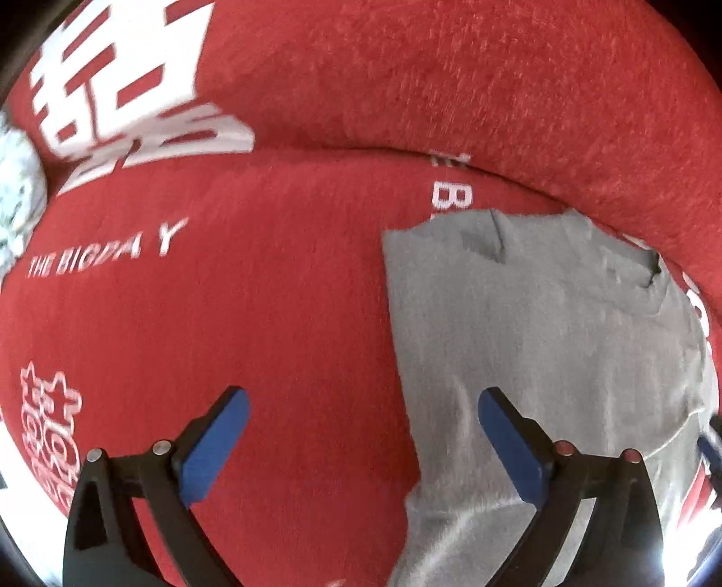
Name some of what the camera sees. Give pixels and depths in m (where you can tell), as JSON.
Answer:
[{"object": "red blanket", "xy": [253, 307]}, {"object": "small grey garment", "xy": [532, 343], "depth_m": 0.158}, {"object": "pale flowered cloth", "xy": [15, 190]}]

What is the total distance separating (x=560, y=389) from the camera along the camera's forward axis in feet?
0.49

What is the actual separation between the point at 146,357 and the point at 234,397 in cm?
14.5

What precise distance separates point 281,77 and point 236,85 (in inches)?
1.51

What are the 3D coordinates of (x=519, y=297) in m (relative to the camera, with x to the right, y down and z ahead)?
(0.108, -0.005, 0.169)

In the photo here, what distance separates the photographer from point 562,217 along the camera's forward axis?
20.0 centimetres

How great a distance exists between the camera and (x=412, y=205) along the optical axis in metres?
0.21

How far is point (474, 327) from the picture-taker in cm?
16.1

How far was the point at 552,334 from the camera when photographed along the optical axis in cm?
16.1

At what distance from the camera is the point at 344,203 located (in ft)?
0.68

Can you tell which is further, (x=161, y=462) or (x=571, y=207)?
(x=571, y=207)

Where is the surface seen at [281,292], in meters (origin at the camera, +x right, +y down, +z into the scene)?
(-0.055, -0.009, 0.185)

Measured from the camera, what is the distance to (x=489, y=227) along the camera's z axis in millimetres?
190

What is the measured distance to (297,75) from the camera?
0.15 meters

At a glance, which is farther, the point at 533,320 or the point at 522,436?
the point at 533,320

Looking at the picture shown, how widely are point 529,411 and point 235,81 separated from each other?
309 millimetres

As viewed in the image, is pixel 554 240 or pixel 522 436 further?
pixel 554 240

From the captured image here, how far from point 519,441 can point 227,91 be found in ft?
0.91
